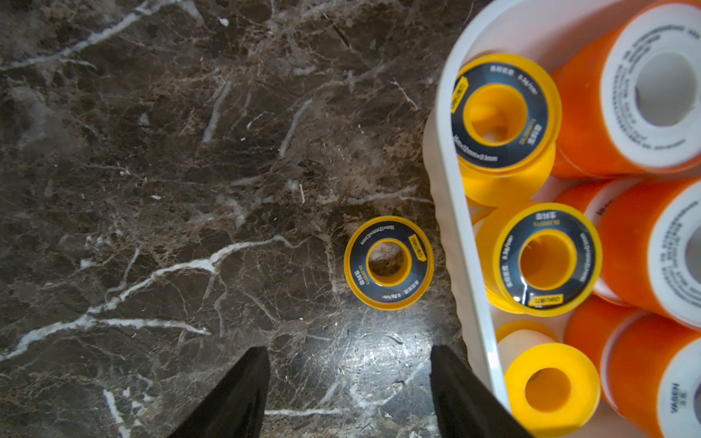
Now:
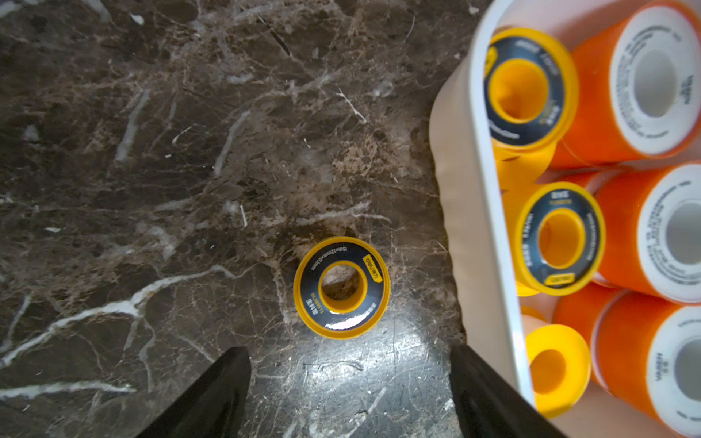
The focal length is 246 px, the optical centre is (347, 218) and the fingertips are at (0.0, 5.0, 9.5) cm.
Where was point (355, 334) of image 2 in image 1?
[397, 307]
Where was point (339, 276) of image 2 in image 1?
[384, 254]
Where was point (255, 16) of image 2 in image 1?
[320, 12]
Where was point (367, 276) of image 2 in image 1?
[412, 254]
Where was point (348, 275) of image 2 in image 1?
[393, 254]
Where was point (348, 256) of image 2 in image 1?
[395, 234]
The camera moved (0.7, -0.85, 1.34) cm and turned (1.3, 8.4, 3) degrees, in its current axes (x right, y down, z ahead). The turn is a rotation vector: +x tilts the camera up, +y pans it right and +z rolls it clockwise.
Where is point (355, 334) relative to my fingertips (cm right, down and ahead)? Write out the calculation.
Match in image 1: (397, 307)
Lens distortion: small
Corrected for the turn = (397, 307) rotated by (-1.3, -8.4, -3) degrees = (365, 310)
Shift in y = 310 − 334 = -24 px
Pixels from centre = 310 − 218 = 92 px
Depth = (focal length × move down − pixels from centre × move ahead) / shift = (246 × (-0.85) − 92 × 1.34) / (-24) = (-209.1 − 123.28) / (-24) = -332.38 / (-24) = 13.8 cm
Right of the camera ≈ 0.4 cm
Down from the camera ≈ 6.1 cm
From the fingertips = (right, down, depth) − fingertips = (0.4, 6.1, 13.8) − (0.0, 5.0, 9.5) = (0.4, 1.1, 4.3) cm
Between the fingers? no
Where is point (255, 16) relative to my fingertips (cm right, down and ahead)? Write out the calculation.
Match in image 1: (320, 12)
Lens distortion: small
Corrected for the turn = (320, 12) rotated by (-1.3, -8.4, -3) degrees = (273, 18)
Shift in x = 273 − 255 = 18 px
Pixels from centre = 273 − 347 = -74 px
Depth = (focal length × move right − pixels from centre × move ahead) / shift = (246 × 0.7 − (-74) × 1.34) / 18 = (172.2 − (-99.16)) / 18 = 271.36 / 18 = 15.1 cm
Right of the camera ≈ -5.7 cm
Down from the camera ≈ -11.7 cm
From the fingertips = (right, down, depth) − fingertips = (-5.7, -11.7, 15.1) − (0.0, 5.0, 9.5) = (-5.7, -16.7, 5.6) cm
Between the fingers? no
